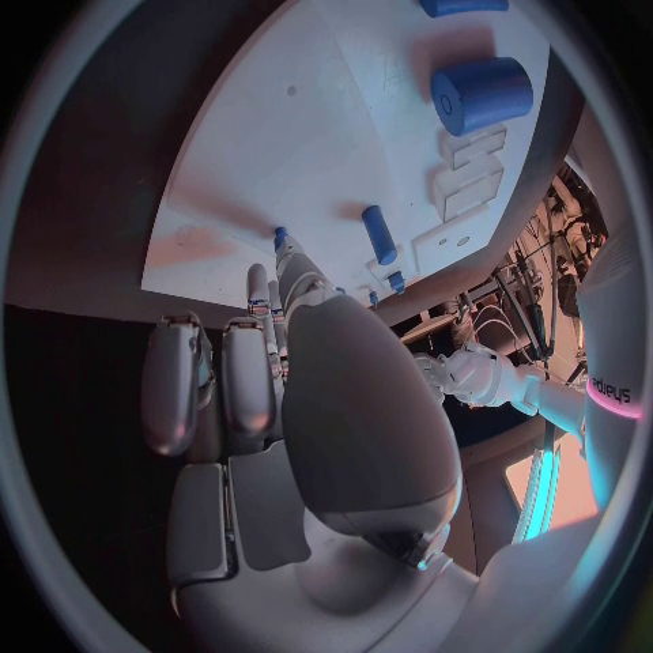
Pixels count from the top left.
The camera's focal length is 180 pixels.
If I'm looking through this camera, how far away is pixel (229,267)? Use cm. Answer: It's about 16.3 centimeters away.
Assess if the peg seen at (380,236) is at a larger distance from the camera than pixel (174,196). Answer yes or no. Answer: yes
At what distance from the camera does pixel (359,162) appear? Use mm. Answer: Its depth is about 106 millimeters.
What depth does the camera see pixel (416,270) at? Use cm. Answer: Looks like 28.8 centimeters.
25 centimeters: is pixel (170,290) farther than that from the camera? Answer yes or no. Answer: no
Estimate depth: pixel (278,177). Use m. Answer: 0.102 meters.
